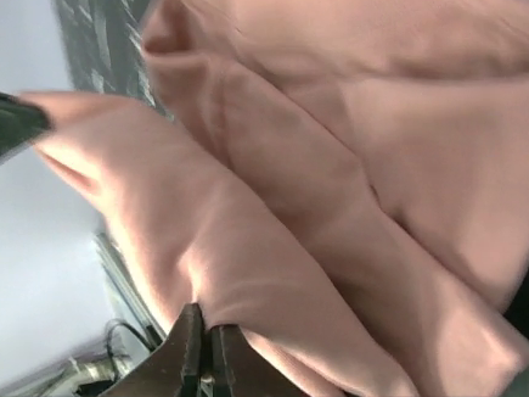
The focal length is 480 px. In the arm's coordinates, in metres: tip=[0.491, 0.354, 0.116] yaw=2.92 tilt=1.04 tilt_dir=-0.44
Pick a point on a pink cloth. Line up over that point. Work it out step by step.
Pink cloth: at (360, 182)
Going straight down, the gripper lands at: (275, 279)
Offset right in the picture ≈ -0.024 m, after correcting for the viewing angle (in raw pixels, the point is right of the landing spot)
Offset up in the picture ≈ 0.006 m
Picture right, in the arm's axes = (cos(yaw), sin(yaw)) = (cos(2.92), sin(2.92)) = (-0.976, 0.220)
Picture up, in the arm's axes = (-sin(yaw), cos(yaw)) = (-0.220, -0.976)
Move = offset right × picture right + offset up × picture up = -0.024 × (-0.976, 0.220) + 0.006 × (-0.220, -0.976) = (0.022, -0.011) m
Goal = tip + move = (0.491, 0.354) + (0.022, -0.011) = (0.513, 0.343) m
Length of the move = √(0.022² + (-0.011)²) = 0.025 m
Lined up before the move (within 0.02 m)? 0.025 ≥ 0.02, so no
